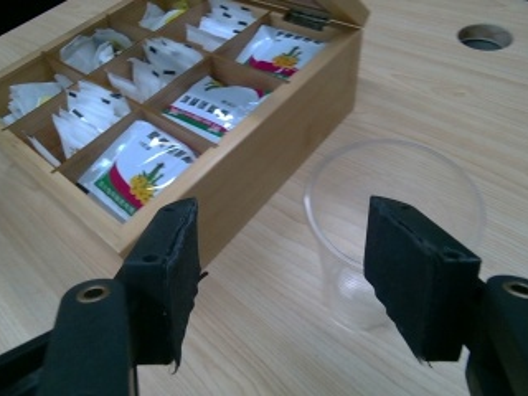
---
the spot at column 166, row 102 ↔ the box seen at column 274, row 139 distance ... 8 cm.
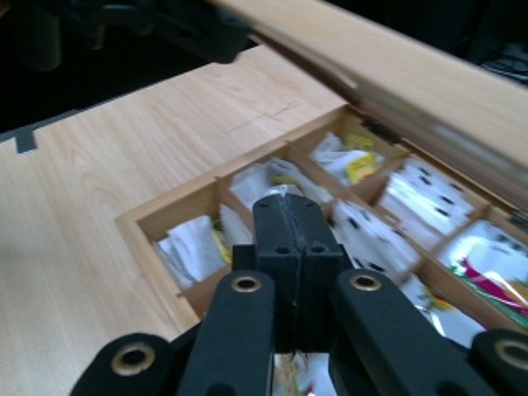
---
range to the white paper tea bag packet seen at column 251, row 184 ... 29 cm.
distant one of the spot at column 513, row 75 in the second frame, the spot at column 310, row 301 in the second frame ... The spot at column 513, row 75 in the second frame.
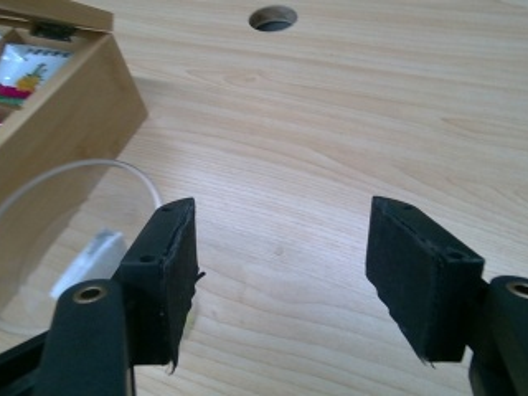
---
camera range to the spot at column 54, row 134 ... 21 cm.
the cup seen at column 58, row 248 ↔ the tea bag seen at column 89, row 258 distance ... 9 cm.
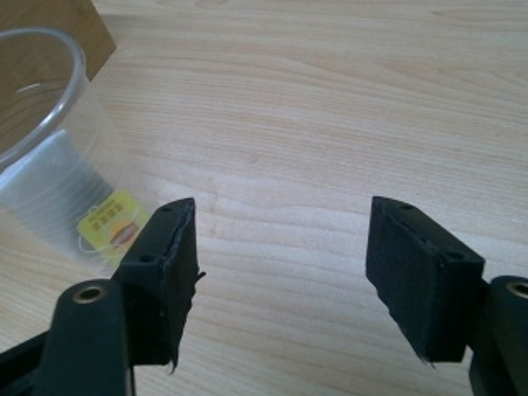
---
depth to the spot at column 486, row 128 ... 19 cm.
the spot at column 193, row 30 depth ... 27 cm.
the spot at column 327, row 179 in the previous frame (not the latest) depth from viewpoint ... 25 cm.
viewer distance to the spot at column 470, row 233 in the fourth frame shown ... 16 cm.
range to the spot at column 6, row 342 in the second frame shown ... 26 cm.
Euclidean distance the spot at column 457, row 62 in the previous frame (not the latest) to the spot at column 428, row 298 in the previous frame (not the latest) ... 30 cm.
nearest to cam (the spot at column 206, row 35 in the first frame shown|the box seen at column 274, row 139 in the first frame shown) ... The box seen at column 274, row 139 in the first frame shown.
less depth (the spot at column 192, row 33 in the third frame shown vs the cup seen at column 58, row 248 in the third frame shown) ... The cup seen at column 58, row 248 in the third frame shown.
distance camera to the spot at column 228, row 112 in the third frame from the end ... 45 cm.
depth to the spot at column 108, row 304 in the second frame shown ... 28 cm.
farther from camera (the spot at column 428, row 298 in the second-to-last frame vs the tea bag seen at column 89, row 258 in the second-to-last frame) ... The tea bag seen at column 89, row 258 in the second-to-last frame.
